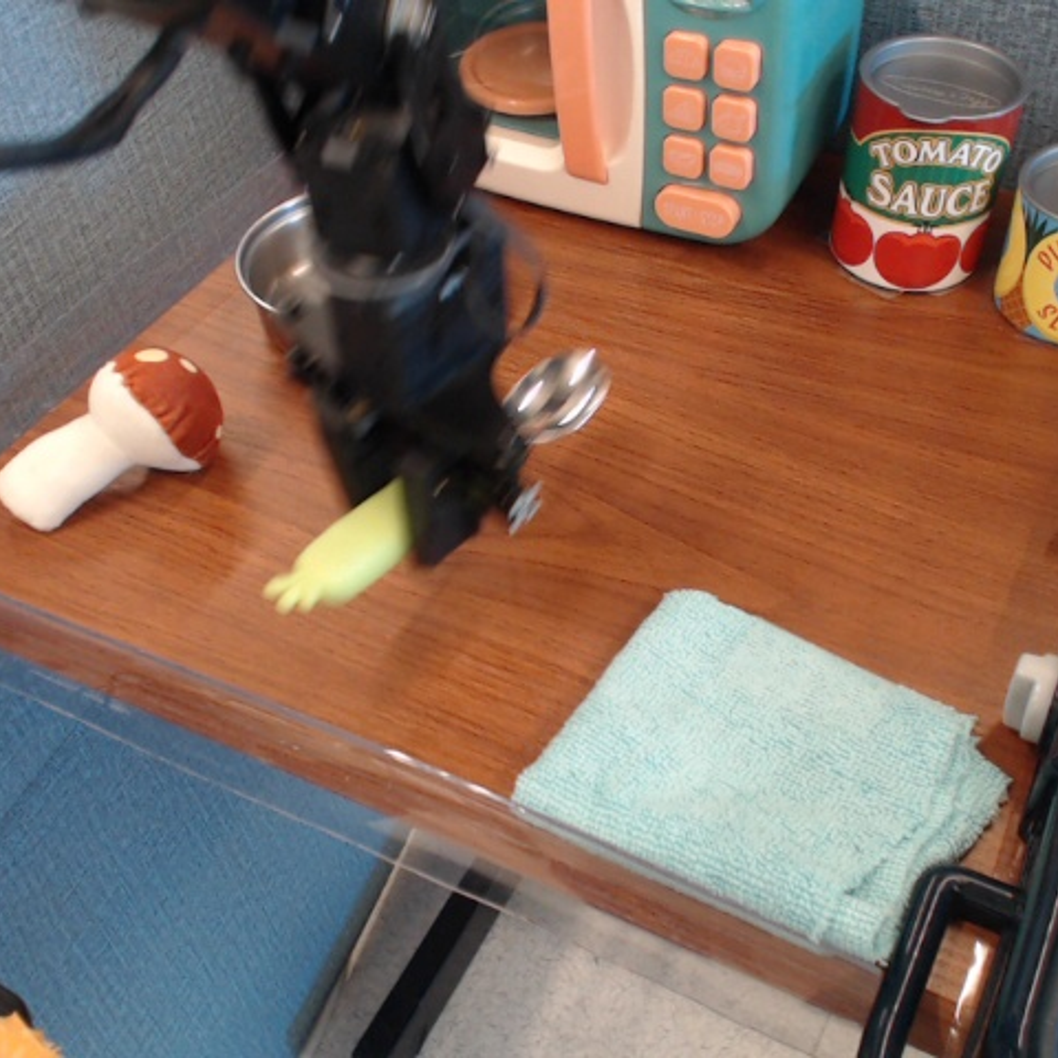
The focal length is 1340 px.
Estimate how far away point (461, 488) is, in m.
0.40
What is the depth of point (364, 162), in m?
0.33
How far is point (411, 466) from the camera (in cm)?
39.2
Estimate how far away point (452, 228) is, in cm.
36.3
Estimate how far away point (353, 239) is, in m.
0.35
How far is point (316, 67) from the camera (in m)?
0.30
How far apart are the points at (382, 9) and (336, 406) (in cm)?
14.1
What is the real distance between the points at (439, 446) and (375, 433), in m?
0.04
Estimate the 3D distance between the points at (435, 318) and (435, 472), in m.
0.04
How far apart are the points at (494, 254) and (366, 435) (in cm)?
7.6
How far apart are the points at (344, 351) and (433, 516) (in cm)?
5.5
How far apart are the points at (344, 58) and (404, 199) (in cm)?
5.7
